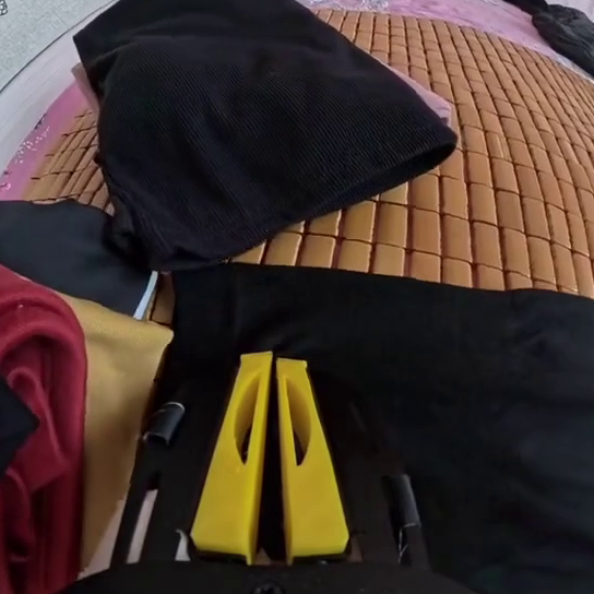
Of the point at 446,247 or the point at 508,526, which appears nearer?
the point at 508,526

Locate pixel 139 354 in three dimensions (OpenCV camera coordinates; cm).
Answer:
(-7.8, 2.6, 13.7)

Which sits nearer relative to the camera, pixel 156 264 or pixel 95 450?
pixel 95 450

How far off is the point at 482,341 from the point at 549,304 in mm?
69

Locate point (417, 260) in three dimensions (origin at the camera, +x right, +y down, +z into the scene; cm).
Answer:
(8.9, -2.9, 22.0)

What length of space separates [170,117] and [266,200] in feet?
0.314

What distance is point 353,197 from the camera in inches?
8.34

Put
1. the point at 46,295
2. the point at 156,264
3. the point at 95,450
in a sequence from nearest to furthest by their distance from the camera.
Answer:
the point at 46,295, the point at 95,450, the point at 156,264

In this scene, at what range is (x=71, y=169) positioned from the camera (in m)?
0.324

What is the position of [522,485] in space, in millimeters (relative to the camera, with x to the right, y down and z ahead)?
(147, 111, 140)

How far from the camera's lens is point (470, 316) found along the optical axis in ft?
0.625

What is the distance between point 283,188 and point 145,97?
0.135 m

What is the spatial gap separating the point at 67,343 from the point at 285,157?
0.164 m

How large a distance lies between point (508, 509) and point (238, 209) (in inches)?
10.16

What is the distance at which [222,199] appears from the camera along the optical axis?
7.51 inches

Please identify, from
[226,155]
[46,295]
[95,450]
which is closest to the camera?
[46,295]

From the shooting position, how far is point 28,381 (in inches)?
2.96

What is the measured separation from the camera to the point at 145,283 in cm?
17.3

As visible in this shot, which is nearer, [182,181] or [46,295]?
[46,295]

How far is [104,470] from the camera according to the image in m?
0.117

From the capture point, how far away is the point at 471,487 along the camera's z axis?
0.479 feet

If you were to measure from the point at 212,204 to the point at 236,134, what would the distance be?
52mm

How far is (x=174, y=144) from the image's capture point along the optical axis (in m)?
0.190
